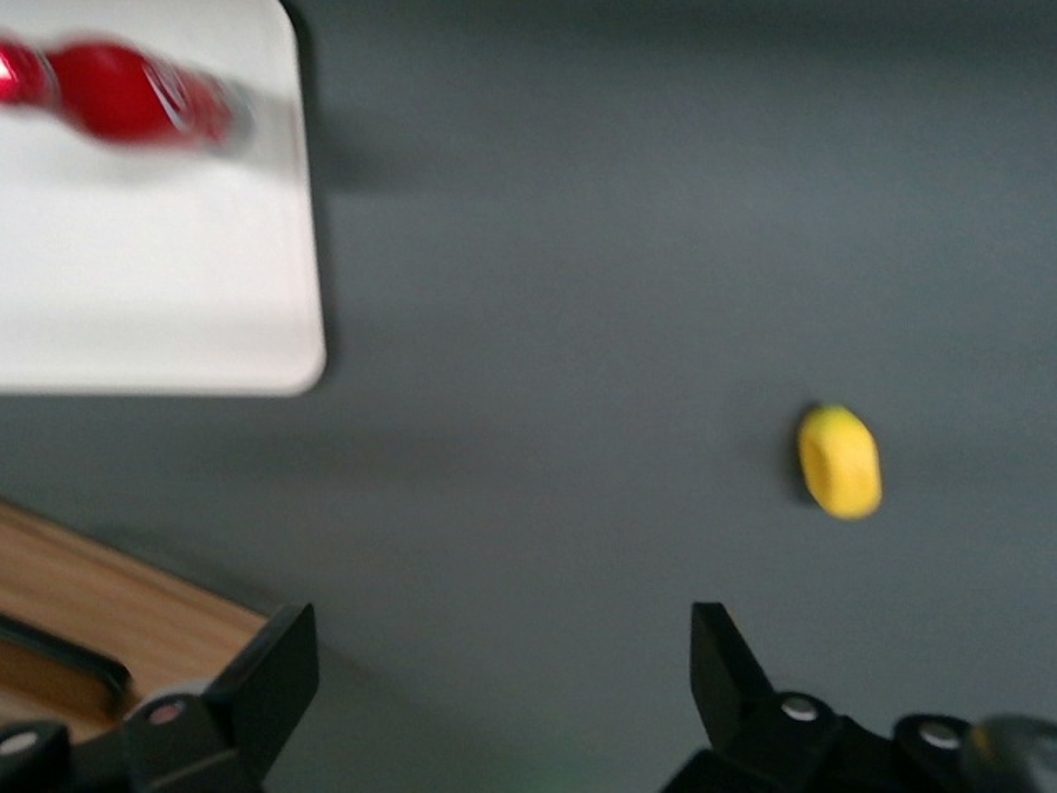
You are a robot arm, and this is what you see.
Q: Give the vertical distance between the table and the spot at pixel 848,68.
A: approx. 0.0 cm
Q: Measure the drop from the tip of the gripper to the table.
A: approx. 32.3 cm
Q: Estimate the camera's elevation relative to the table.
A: approx. 45.4 cm
